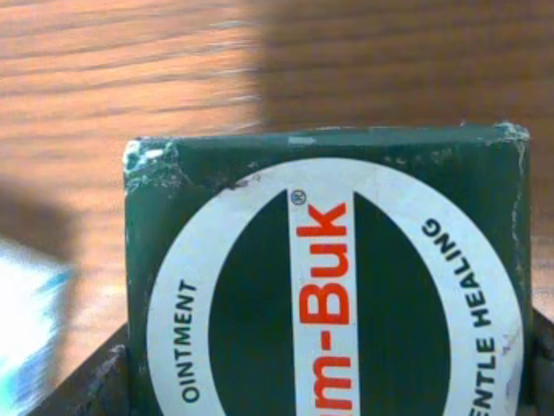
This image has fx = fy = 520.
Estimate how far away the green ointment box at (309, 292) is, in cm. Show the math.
Real span: about 5.9 cm
Opposite edges: (129, 296), (529, 288)
Span in pixels = sqrt((529 - 129)^2 + (296 - 288)^2) = 400 px
Distance from the camera = focal length * real span / span in pixels = 520 * 5.9 / 400 = 7.7 cm
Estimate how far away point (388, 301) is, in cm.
7.4
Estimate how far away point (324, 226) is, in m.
0.075
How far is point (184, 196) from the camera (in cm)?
7.8
